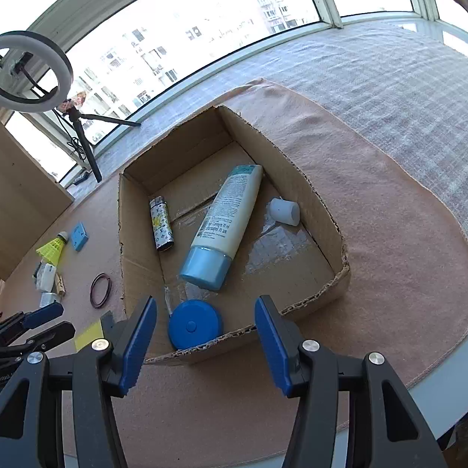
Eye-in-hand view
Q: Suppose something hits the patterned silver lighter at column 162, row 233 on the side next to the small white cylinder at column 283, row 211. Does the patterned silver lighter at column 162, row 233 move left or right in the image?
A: left
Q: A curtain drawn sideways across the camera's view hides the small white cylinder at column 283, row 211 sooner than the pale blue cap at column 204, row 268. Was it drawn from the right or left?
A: right
